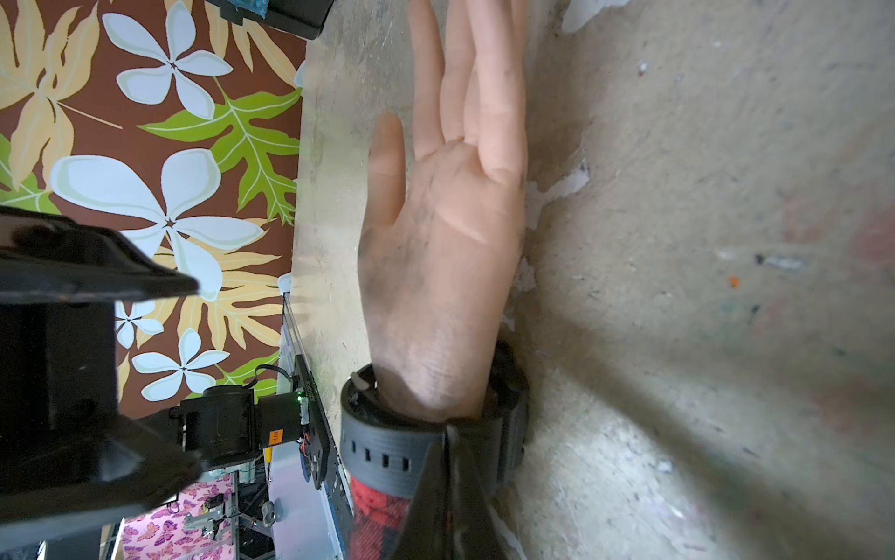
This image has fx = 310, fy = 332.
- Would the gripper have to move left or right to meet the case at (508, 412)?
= right
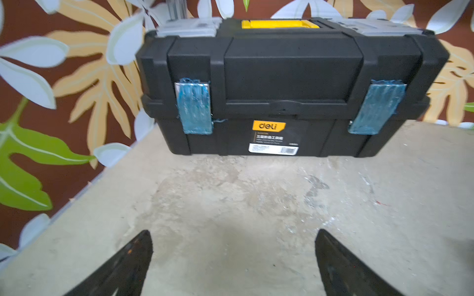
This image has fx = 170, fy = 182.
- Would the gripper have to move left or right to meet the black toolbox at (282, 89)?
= right
